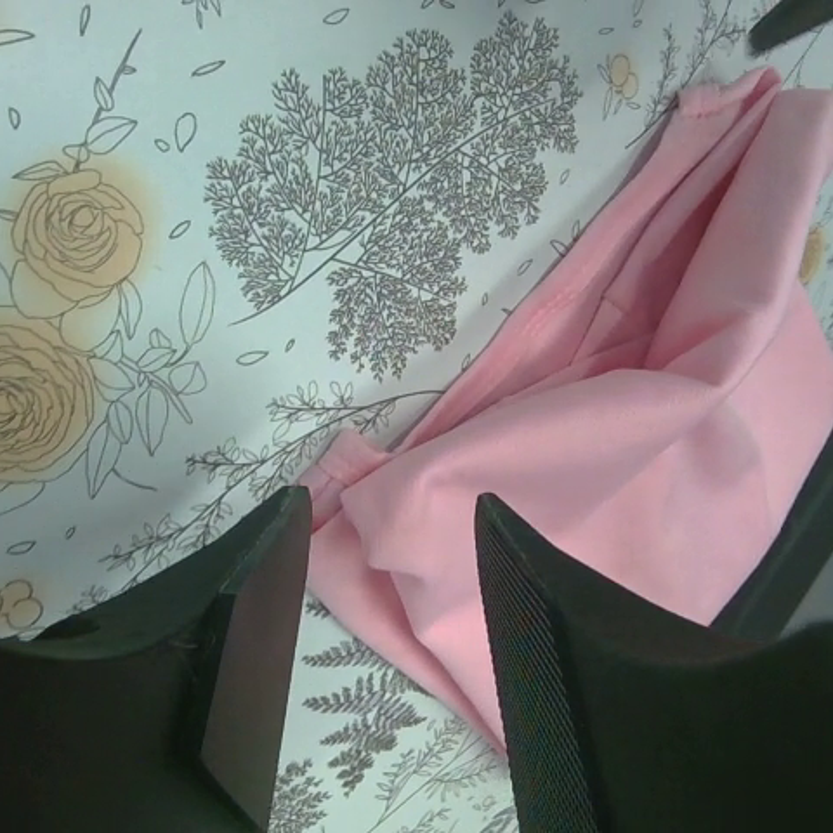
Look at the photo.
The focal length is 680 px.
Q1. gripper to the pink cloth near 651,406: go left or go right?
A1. Easy: right.

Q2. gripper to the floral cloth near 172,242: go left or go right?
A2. Easy: left.

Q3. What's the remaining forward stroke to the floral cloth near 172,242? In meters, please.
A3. Around 0.054 m to go.

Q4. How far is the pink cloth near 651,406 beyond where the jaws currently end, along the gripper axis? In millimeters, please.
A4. 41 mm ahead.

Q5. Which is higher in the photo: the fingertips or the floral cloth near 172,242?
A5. The floral cloth near 172,242 is higher in the photo.

